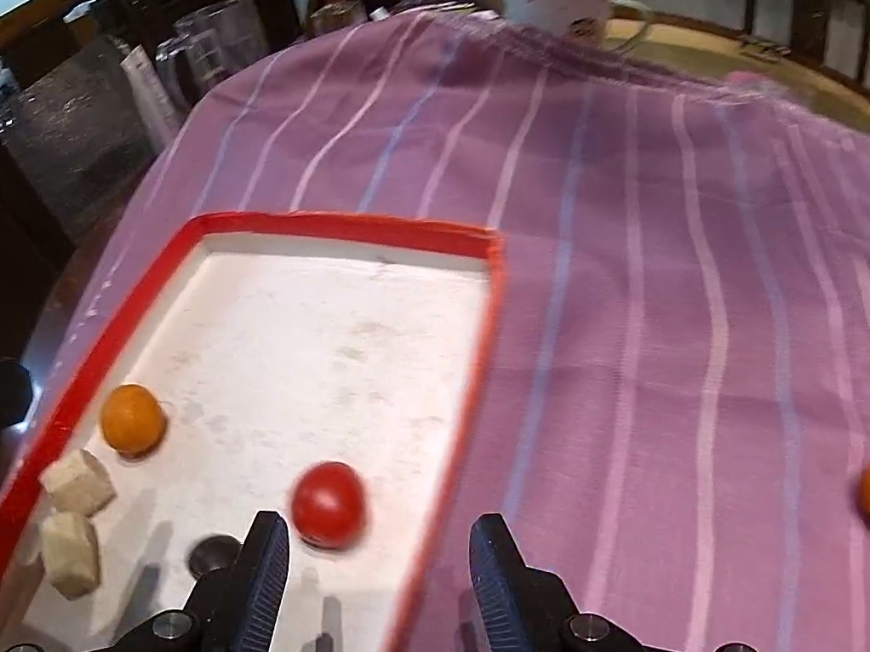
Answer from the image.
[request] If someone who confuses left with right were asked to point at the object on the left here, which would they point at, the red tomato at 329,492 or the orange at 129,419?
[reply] the red tomato
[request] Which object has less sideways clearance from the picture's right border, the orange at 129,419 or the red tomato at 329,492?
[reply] the red tomato
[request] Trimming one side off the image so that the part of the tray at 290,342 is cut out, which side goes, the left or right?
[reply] left
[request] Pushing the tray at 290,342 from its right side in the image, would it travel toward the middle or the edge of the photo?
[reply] the edge
